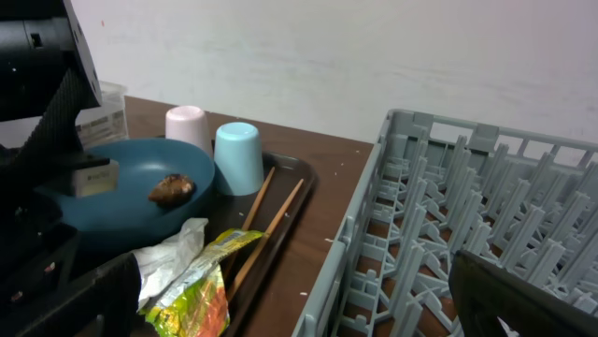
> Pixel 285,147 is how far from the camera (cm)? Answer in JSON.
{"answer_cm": 57.2}
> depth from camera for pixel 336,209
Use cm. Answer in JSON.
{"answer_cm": 41.4}
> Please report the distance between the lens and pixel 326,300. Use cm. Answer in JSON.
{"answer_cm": 18.1}
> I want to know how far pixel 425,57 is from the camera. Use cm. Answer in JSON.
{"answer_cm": 52.0}
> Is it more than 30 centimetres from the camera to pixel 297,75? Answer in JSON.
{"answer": true}
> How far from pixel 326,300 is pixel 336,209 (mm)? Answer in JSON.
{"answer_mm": 237}
